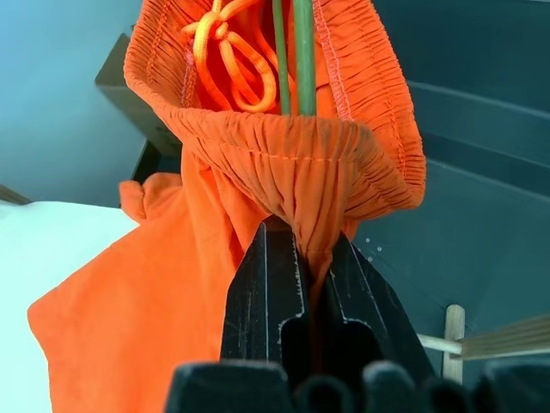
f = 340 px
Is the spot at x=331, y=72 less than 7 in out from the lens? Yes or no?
yes
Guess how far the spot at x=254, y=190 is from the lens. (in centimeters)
about 7.4 cm
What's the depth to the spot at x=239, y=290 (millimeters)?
about 65 mm
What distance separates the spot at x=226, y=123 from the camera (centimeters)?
about 6.6 cm
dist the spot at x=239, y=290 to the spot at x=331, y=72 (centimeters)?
about 10.8 cm
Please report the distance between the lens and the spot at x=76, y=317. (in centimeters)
about 27.0 cm
